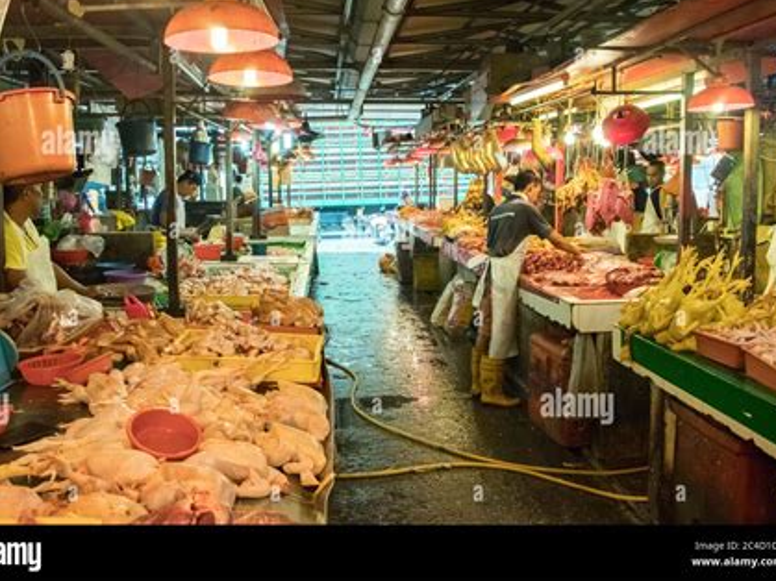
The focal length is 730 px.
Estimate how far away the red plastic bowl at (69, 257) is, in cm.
689.1
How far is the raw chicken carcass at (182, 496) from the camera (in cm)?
239.8
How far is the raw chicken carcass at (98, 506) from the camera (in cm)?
224.8
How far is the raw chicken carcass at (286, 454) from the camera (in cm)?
292.4
